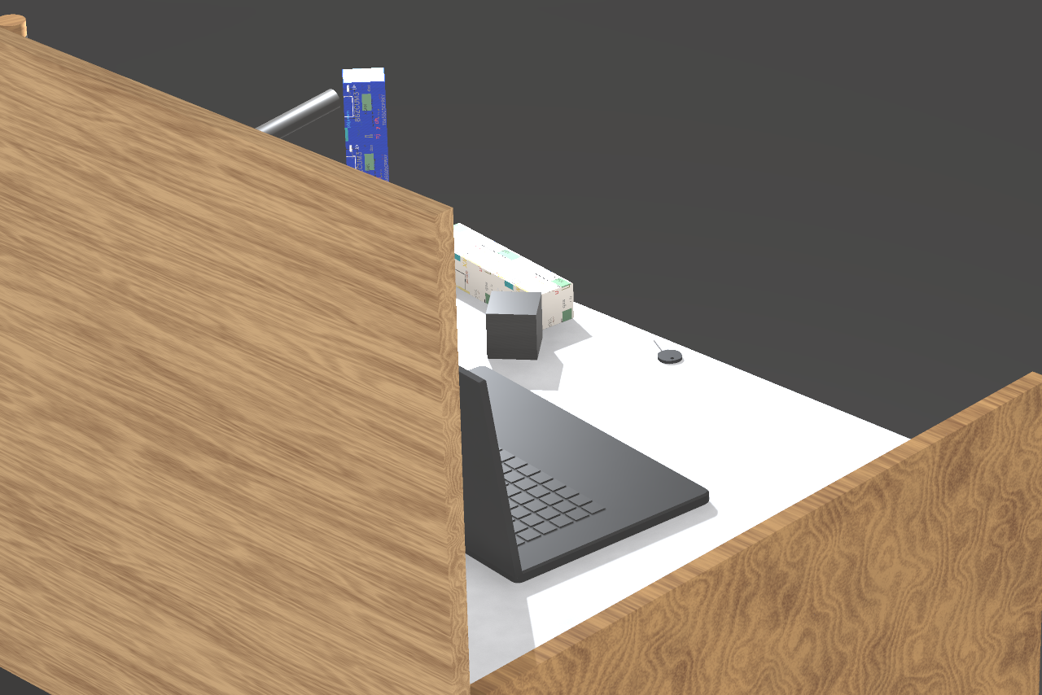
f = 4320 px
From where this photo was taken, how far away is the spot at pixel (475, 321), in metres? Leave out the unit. 4.35
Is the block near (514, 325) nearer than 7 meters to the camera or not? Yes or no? Yes
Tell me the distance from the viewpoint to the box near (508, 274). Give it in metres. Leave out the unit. 4.35
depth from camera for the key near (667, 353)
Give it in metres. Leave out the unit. 4.27
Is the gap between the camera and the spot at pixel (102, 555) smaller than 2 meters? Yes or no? No
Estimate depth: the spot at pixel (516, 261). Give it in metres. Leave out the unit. 4.38
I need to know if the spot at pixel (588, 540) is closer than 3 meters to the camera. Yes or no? No
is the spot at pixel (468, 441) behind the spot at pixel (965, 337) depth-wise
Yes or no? No
